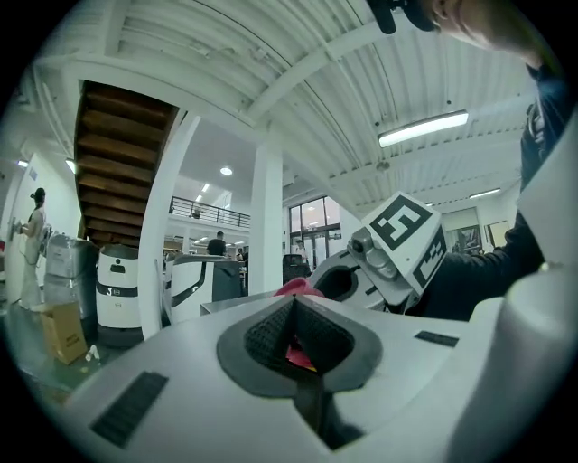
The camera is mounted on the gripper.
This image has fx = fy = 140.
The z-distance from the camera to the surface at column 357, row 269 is 15.3 cm.
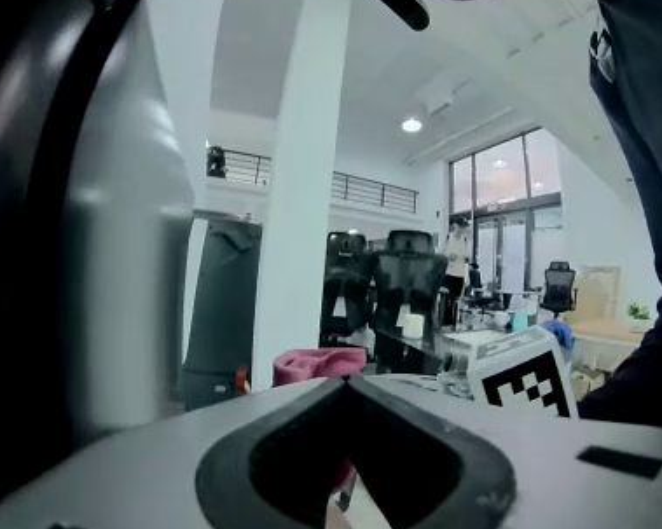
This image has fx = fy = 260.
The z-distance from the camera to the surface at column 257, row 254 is 127.2 cm.
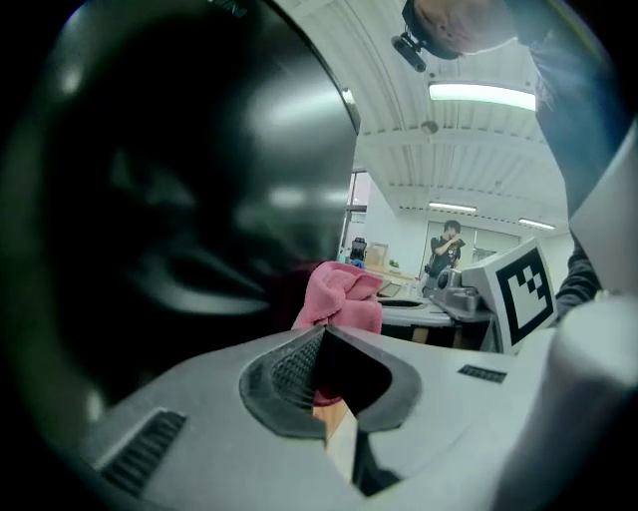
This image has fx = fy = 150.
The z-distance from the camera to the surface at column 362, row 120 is 172.4 cm.
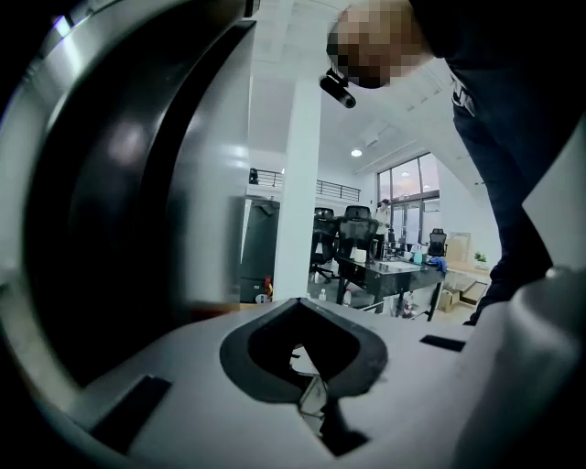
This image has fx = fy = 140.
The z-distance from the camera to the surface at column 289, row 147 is 84.8 cm.
